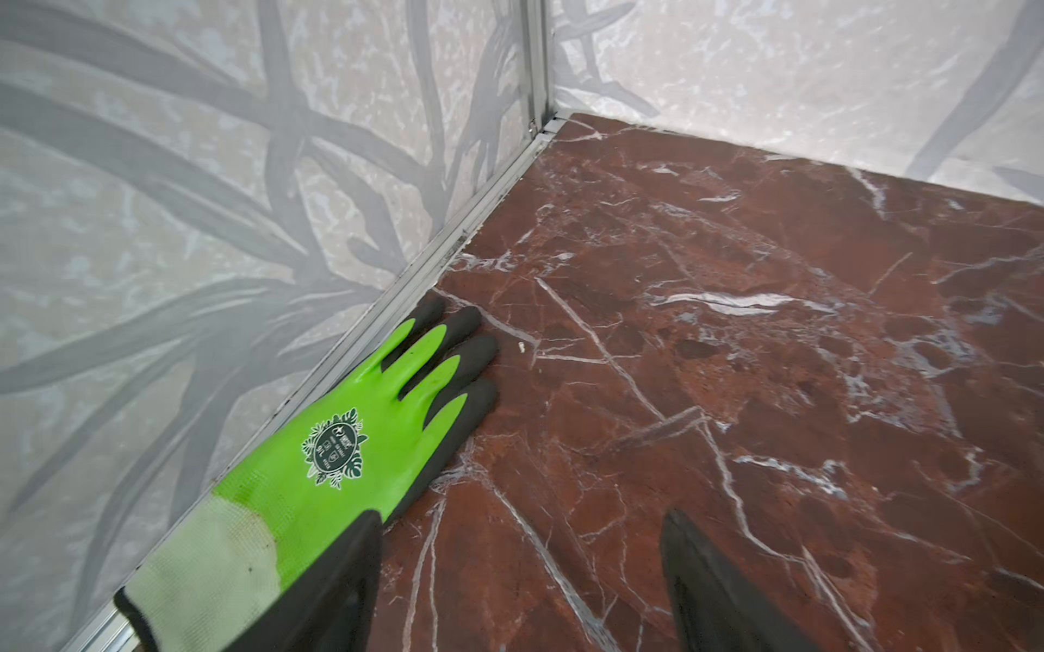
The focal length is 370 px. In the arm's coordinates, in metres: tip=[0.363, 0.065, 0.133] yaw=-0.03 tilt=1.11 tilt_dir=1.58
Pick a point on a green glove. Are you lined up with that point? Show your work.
Green glove: pixel (356, 456)
Spot straight below the gripper: (540, 573)
Gap right in the picture ~ -0.107 m
Gap up in the picture ~ 0.055 m
Picture right, in the arm's axes = (cos(yaw), sin(yaw)) = (cos(-0.03), sin(-0.03)) = (1.000, -0.030)
Picture up, in the arm's axes = (-sin(yaw), cos(yaw)) = (0.030, 1.000)
Move = gap right * picture right + gap up * picture up = -0.107 * (1.000, -0.030) + 0.055 * (0.030, 1.000) = (-0.105, 0.058) m
Target = tip + move = (0.363, 0.065) + (-0.105, 0.058) = (0.258, 0.123) m
Distance to move = sqrt((-0.105)**2 + 0.058**2) = 0.120 m
Lined up (within 0.02 m)? 0.120 >= 0.02, so no
